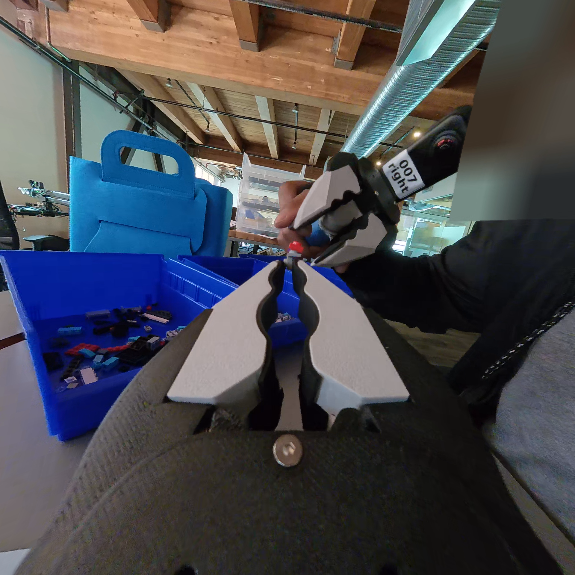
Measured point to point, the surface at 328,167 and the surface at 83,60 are 211.9in apart.
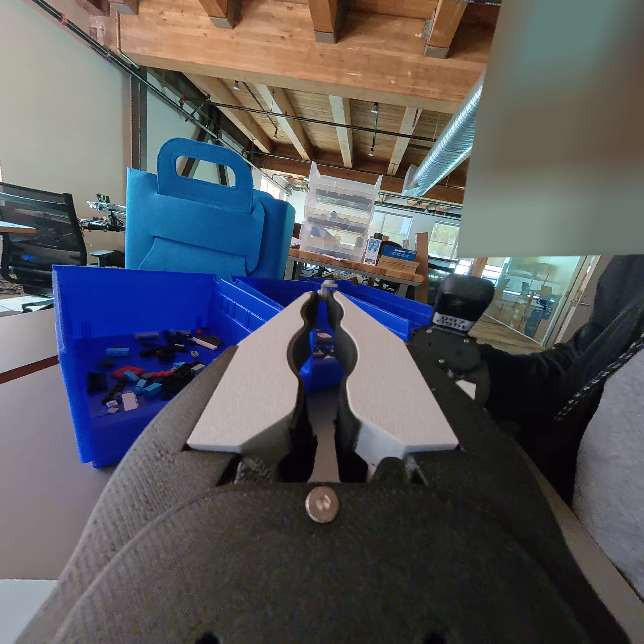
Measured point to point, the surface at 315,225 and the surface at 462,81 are 114.6in apart.
